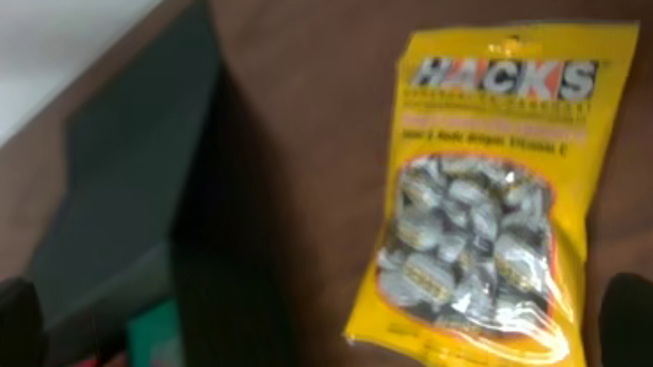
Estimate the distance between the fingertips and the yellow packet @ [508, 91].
About 7.7 in.

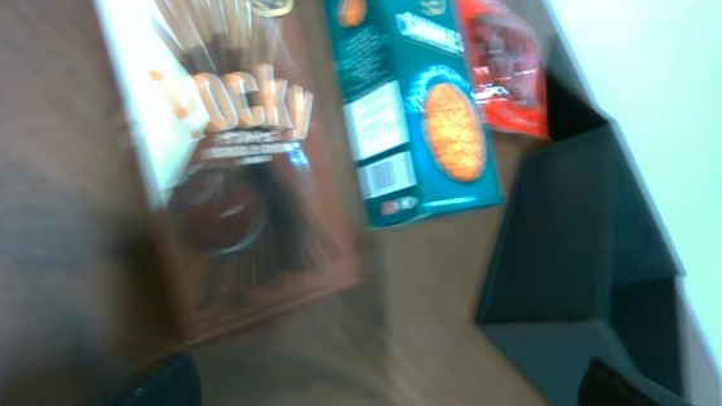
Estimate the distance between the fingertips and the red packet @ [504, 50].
About 11.5 in.

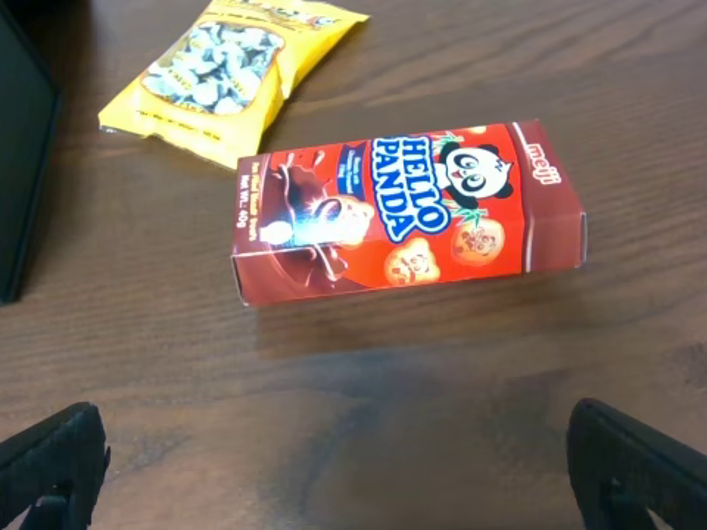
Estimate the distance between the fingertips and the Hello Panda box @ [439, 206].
About 4.8 in.

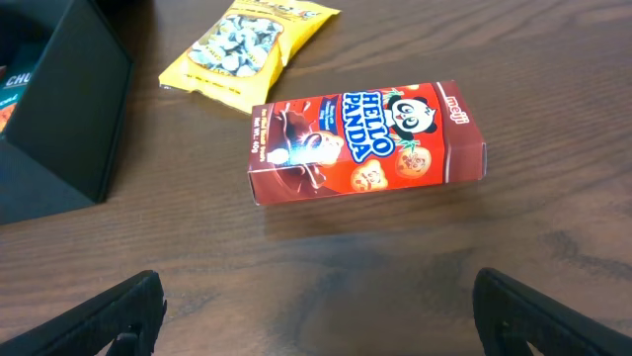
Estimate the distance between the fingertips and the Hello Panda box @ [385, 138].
About 4.7 in.

